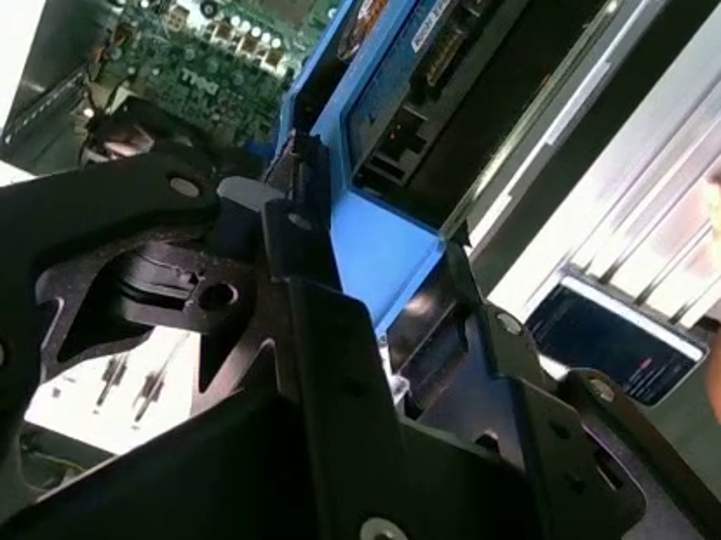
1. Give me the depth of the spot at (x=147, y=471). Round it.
7 centimeters
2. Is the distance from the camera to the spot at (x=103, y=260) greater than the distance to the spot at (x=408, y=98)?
no
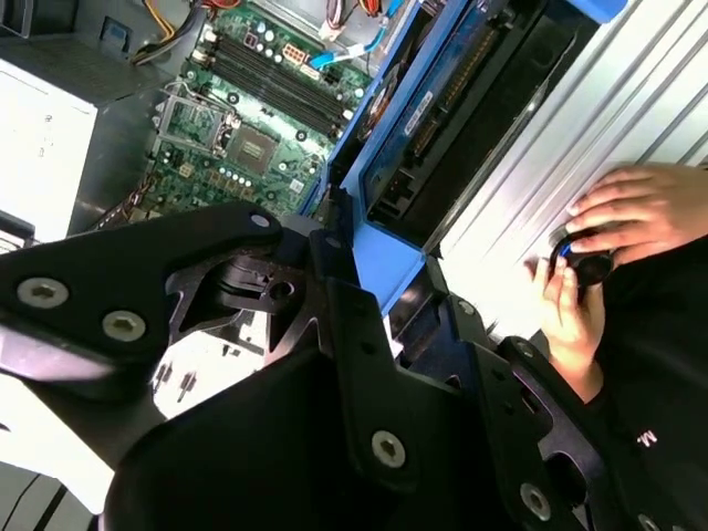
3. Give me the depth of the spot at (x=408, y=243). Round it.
14 centimeters
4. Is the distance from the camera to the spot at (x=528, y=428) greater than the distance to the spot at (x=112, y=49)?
no
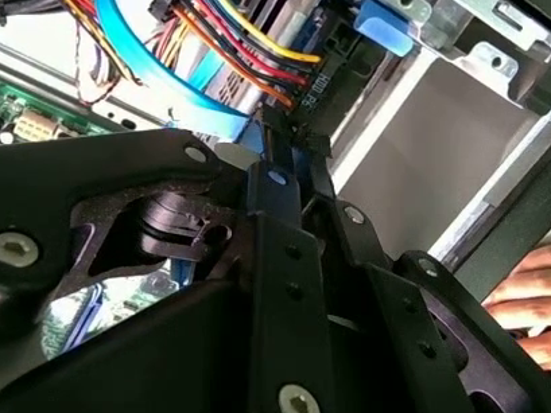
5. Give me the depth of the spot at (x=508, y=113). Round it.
20 centimeters
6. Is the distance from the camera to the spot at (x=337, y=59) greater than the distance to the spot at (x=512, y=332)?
no
